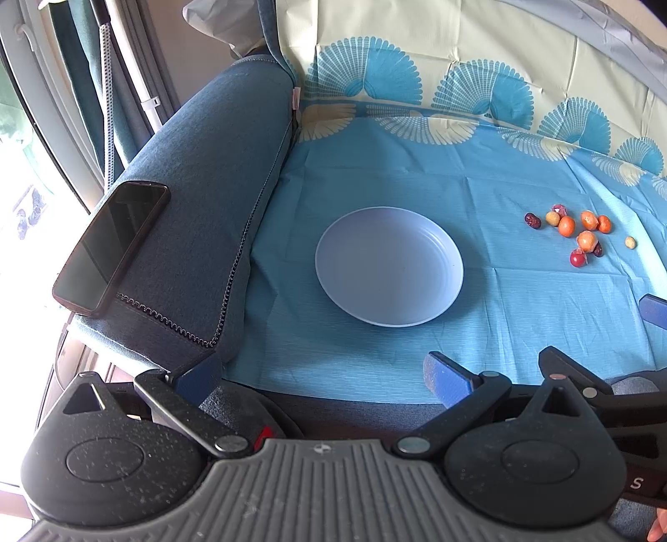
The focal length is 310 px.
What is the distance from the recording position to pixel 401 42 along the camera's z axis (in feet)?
1.68

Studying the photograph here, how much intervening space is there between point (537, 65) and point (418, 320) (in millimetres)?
681

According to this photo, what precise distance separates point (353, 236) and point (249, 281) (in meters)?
0.16

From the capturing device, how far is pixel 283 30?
0.53 metres

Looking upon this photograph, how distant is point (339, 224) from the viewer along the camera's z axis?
0.44m

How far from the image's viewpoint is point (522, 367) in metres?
0.32

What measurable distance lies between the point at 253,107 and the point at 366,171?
0.774ft

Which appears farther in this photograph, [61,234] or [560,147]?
[61,234]

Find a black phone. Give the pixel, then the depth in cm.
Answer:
(111, 246), 25.0 cm

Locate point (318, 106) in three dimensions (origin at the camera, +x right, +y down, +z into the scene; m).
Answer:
(-0.016, -0.399, 0.644)

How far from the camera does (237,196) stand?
15.81 inches

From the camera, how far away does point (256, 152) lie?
0.46 metres

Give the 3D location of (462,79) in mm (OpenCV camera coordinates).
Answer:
(311, -449, 544)

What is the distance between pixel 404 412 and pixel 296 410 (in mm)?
120

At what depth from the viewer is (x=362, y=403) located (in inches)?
12.62

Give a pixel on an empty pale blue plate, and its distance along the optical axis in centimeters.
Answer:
(388, 267), 41.5 centimeters

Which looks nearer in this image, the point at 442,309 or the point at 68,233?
the point at 442,309

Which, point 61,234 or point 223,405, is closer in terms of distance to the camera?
point 223,405

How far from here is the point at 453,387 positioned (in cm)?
10.6

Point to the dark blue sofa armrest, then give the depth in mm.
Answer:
(208, 187), 349 mm
